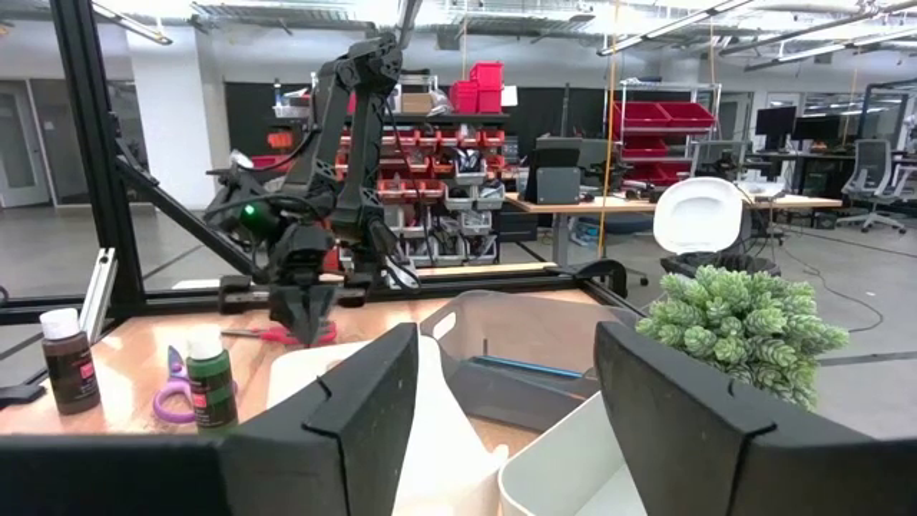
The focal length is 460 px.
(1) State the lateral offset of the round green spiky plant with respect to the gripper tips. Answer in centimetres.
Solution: Approximately 21.3 centimetres to the right.
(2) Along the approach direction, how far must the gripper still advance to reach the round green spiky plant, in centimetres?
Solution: Close to 23.5 centimetres.
